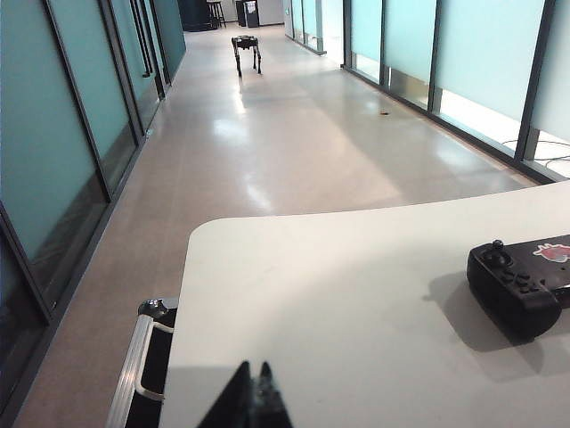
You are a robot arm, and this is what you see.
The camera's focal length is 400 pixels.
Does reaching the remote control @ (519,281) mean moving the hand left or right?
right

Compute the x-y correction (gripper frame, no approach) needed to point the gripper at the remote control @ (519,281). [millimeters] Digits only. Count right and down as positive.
226, 167

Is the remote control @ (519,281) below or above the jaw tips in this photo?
above

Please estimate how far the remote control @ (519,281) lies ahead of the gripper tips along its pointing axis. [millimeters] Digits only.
250

